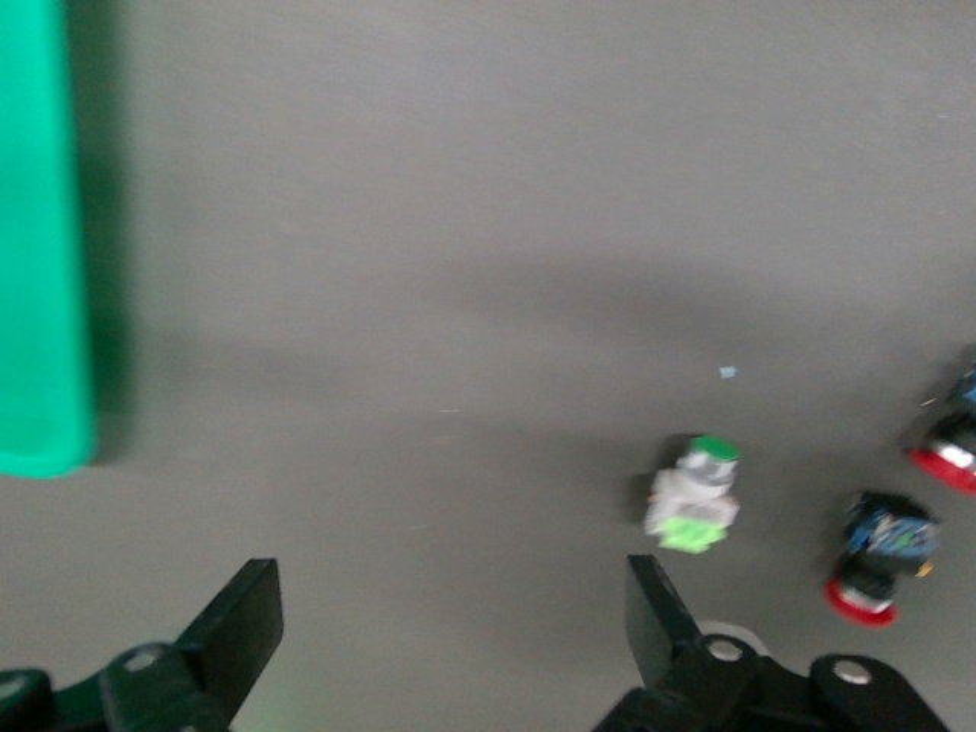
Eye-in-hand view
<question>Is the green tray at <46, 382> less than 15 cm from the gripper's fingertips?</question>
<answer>No.</answer>
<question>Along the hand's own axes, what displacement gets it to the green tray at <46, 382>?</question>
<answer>25.3 cm to the left, 4.1 cm up and 18.4 cm forward.</answer>
